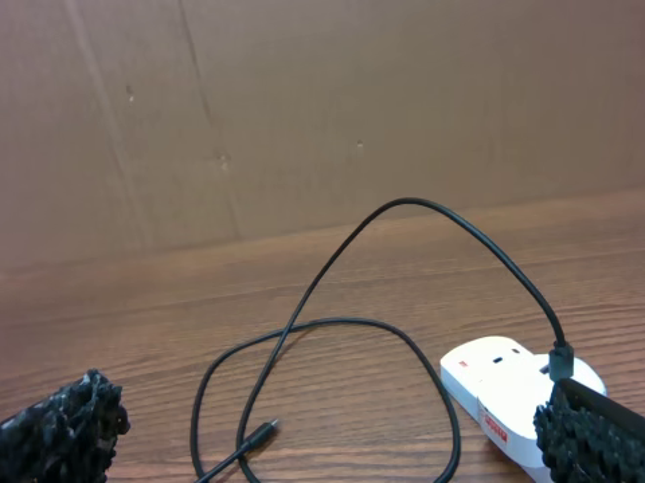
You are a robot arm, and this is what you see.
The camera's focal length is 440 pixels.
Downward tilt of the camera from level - 25°
